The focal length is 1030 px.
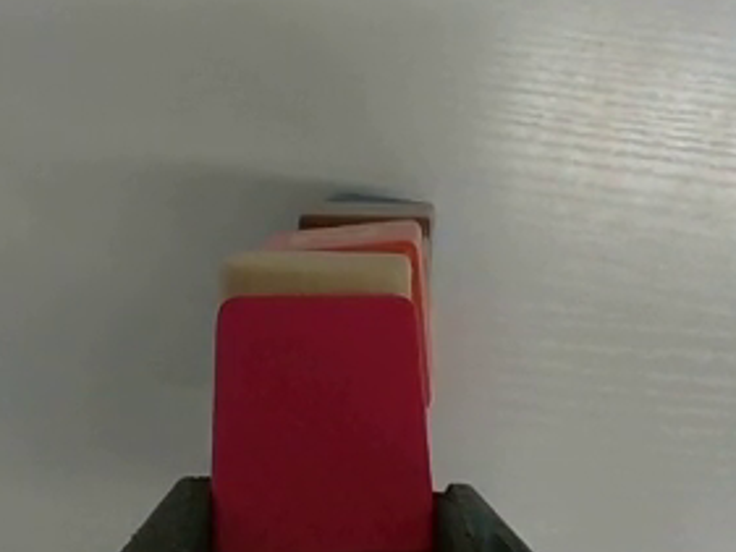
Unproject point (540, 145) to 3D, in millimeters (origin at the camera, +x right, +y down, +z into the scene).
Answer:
(49, -37, 301)

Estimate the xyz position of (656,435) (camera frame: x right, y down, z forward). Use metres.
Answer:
(0.087, 0.049, 0.311)

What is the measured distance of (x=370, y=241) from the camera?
181 mm

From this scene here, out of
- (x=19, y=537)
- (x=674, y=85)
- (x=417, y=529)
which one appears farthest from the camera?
(x=19, y=537)

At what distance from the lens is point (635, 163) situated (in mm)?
300

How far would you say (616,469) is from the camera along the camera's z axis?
314mm

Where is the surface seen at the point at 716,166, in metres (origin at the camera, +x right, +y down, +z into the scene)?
(0.099, -0.031, 0.298)

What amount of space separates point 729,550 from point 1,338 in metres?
0.237

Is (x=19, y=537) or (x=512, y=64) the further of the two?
(x=19, y=537)

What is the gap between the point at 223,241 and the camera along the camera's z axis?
0.312m

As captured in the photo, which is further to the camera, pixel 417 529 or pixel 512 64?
pixel 512 64

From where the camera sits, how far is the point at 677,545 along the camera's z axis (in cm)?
31.6

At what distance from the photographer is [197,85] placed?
305 mm

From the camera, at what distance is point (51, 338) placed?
32.0cm

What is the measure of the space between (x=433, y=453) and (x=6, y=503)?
0.140 meters

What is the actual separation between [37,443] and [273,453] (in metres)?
0.209

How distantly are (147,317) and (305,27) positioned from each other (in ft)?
0.325

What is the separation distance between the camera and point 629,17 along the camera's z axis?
294 mm

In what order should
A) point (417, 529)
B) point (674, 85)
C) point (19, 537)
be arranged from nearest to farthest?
point (417, 529)
point (674, 85)
point (19, 537)

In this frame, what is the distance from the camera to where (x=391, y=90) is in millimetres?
301

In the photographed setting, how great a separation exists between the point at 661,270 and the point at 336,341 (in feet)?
0.584
